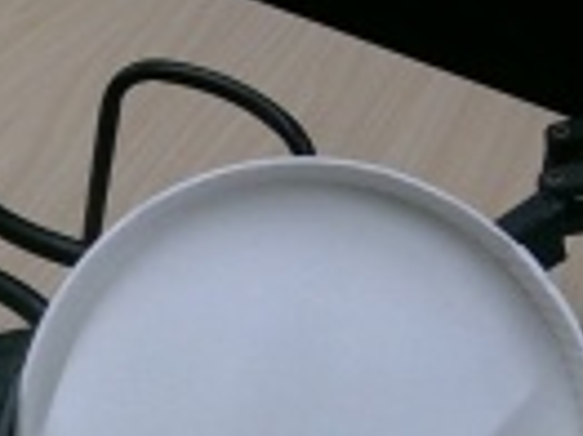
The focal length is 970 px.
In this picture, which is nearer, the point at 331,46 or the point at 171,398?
the point at 171,398

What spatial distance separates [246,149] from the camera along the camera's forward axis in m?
0.482

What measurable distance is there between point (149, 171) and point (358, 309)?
0.374 metres

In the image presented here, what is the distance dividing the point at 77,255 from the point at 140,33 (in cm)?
35.6

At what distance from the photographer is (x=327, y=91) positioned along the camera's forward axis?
54.3 centimetres

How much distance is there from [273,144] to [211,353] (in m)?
0.410

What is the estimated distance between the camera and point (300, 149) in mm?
271

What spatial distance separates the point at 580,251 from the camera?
47.5 cm

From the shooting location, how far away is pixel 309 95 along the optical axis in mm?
533

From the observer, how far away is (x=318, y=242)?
88 millimetres

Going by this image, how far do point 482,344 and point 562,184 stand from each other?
20.9cm

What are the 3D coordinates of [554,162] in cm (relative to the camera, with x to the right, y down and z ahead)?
(7.8, -1.6, 30.2)

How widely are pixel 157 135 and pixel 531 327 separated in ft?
1.313

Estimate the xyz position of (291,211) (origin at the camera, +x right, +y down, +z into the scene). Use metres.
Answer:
(0.000, 0.000, 0.088)

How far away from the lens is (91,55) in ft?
1.701

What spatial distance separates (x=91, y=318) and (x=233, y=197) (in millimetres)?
17

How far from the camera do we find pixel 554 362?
87mm

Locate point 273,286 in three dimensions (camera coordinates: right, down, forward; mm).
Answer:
(-2, 6, 86)

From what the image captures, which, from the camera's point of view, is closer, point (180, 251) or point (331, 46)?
point (180, 251)

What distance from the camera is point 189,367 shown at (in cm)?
8.3
